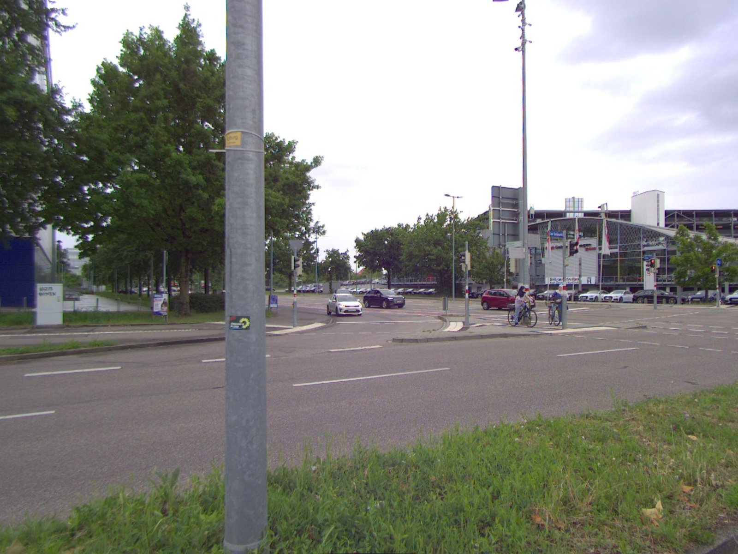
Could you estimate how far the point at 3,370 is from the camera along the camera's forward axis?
830 cm

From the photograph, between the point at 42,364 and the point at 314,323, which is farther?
the point at 314,323

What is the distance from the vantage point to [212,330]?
15654 millimetres

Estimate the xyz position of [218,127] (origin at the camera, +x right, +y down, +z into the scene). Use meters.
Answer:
(-0.67, -0.64, 2.03)

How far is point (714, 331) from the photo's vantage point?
48.6 feet

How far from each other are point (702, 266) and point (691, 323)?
24.9 m

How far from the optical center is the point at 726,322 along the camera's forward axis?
1792 centimetres

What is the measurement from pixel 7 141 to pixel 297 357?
52.3ft

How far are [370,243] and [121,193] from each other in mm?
52461

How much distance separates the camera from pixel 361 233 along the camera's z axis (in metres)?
77.4

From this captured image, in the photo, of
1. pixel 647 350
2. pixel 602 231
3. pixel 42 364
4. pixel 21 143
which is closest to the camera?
pixel 42 364

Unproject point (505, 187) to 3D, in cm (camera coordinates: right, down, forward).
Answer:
(665, -418, 2213)

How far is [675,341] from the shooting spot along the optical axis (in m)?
11.9

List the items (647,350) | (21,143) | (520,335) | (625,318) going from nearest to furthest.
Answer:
(647,350)
(520,335)
(21,143)
(625,318)

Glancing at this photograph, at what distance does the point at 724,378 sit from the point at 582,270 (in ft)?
213

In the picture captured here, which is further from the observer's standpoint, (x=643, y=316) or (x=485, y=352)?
(x=643, y=316)

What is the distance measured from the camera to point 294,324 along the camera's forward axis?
19830 mm

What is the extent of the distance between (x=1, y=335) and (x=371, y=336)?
10.3 m

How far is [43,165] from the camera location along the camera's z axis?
19535 mm

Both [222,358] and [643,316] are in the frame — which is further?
[643,316]

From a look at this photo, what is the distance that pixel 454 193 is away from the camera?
4572cm

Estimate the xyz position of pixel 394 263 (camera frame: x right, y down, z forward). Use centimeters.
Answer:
(420, -206, 7525)

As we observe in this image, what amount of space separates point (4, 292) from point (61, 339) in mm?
26326
